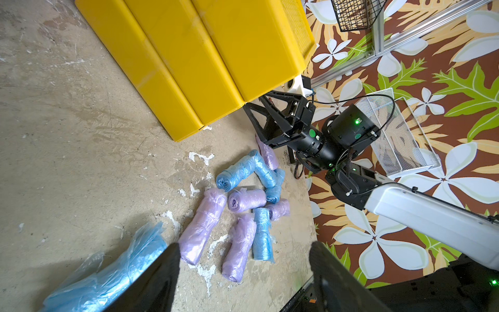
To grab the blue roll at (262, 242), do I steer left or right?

Right

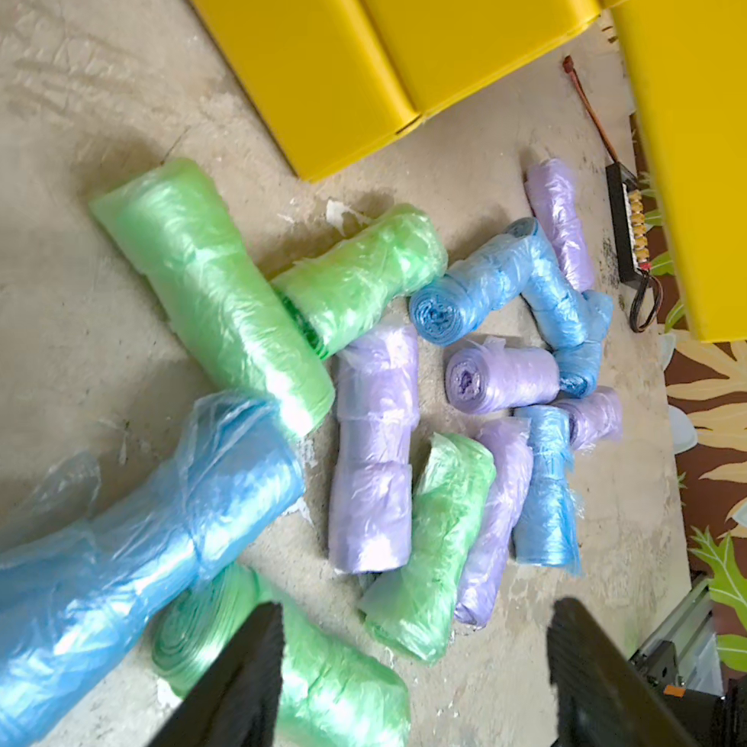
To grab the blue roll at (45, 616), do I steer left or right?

Left

